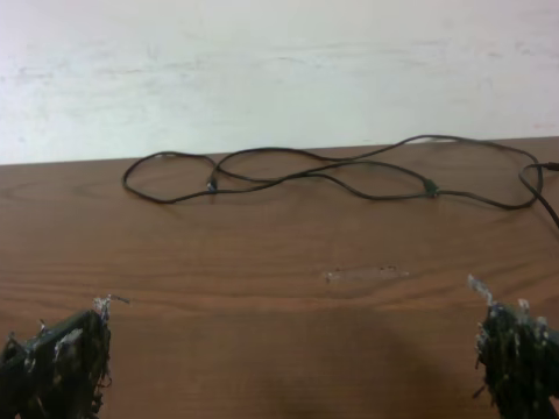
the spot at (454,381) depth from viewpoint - 25.7 centimeters
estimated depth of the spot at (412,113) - 58.0 centimeters
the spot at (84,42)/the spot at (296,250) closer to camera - The spot at (296,250)
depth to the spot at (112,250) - 41.9 centimeters
